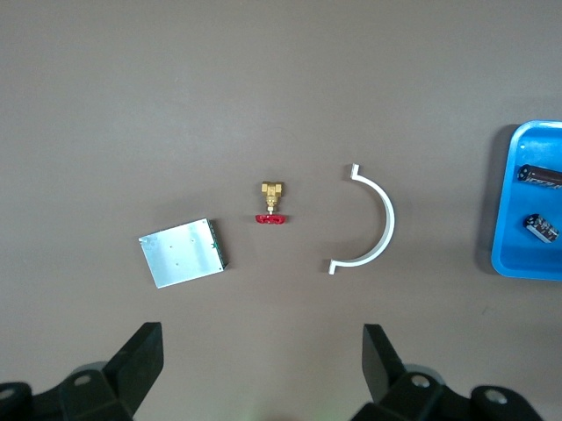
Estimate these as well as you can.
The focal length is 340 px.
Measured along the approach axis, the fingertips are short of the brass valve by 43 cm.
